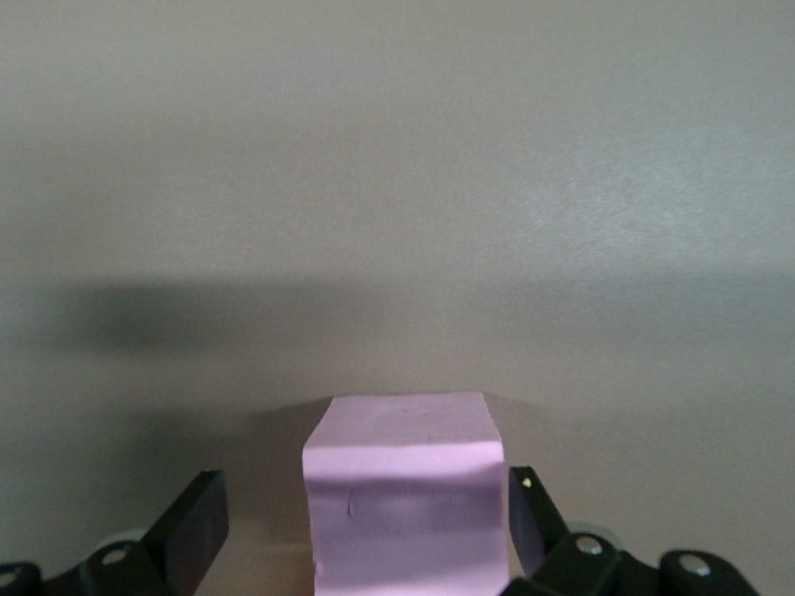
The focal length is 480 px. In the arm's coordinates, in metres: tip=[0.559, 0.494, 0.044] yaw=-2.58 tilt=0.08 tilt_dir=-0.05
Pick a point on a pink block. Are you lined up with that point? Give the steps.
Pink block: pixel (406, 489)
Going straight down, the gripper lands at: (368, 474)
Offset right in the picture ≈ 0.013 m
Offset up in the picture ≈ 0.005 m (measured in the arm's xy plane; from this camera angle, the point appears below the landing spot)
Picture right, in the arm's axes = (cos(yaw), sin(yaw)) = (cos(-2.58), sin(-2.58)) = (-0.846, -0.533)
Picture up, in the arm's axes = (-sin(yaw), cos(yaw)) = (0.533, -0.846)
Move = offset right · picture right + offset up · picture up = 0.013 · (-0.846, -0.533) + 0.005 · (0.533, -0.846) = (-0.008, -0.011) m
New position = tip + move = (0.559, 0.494) + (-0.008, -0.011) = (0.551, 0.483) m
Distance to move = √((-0.008)² + (-0.011)²) = 0.014 m
Lined up (within 0.02 m)? 0.014 < 0.02, so yes
